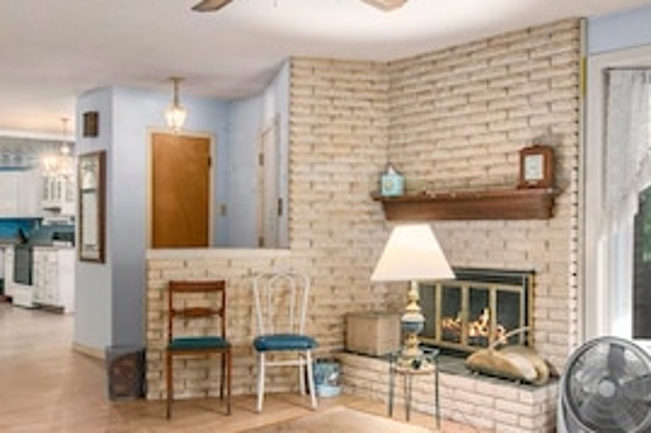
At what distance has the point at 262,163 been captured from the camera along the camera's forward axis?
22.2ft

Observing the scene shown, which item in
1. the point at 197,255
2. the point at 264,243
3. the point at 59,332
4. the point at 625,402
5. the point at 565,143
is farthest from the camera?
the point at 59,332

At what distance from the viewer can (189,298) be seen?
17.4 ft

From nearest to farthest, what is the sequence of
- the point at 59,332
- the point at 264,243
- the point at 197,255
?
the point at 197,255, the point at 264,243, the point at 59,332

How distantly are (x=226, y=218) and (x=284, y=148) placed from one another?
2.03m

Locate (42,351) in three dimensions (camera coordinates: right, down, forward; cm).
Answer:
(-284, 138, 721)

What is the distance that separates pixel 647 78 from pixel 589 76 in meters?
0.33

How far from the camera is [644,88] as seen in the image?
4271 mm

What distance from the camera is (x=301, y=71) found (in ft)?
18.1

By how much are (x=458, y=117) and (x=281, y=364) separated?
7.26 ft

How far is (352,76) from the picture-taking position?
5587 millimetres

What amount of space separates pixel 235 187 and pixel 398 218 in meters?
2.44

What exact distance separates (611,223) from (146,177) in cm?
436

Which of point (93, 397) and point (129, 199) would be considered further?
point (129, 199)

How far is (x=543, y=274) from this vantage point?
454 cm

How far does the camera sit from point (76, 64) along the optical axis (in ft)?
18.9

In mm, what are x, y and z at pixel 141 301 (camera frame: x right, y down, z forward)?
(-1769, 836, 6936)

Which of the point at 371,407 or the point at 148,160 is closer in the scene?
the point at 371,407

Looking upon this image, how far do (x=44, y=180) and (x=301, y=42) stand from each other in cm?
753

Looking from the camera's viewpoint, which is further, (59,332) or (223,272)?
(59,332)

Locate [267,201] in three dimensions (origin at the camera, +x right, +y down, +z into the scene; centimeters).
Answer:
(-53, -12, 666)

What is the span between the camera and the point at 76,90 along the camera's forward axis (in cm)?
693

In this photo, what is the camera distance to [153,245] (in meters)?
6.96
